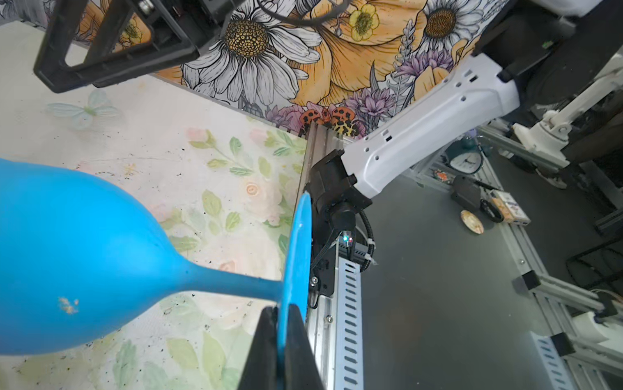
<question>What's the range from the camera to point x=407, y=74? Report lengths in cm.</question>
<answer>Around 61.4 centimeters.</answer>
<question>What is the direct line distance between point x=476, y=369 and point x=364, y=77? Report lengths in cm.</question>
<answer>The distance is about 52.9 centimeters.</answer>
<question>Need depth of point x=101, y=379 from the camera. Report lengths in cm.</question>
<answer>28.0 centimeters from the camera.</answer>
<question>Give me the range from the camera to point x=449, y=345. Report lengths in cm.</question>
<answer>47.9 centimeters from the camera.</answer>
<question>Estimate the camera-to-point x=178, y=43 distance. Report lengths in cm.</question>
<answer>Around 12.8 centimeters.</answer>
